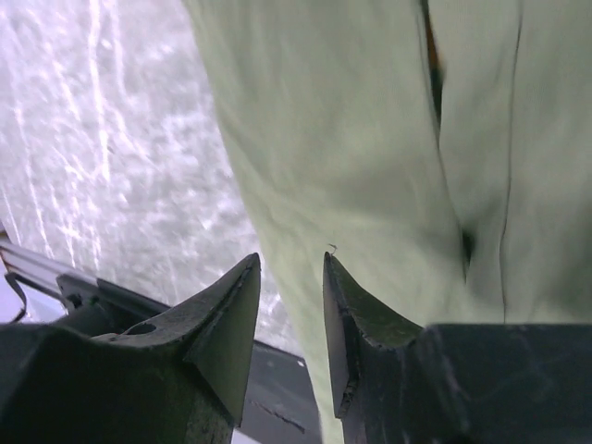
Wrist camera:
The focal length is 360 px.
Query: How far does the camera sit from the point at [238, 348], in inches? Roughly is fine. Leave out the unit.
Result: 4
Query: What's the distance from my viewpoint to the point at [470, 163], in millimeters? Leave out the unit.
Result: 149
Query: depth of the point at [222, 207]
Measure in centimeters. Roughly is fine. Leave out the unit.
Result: 24
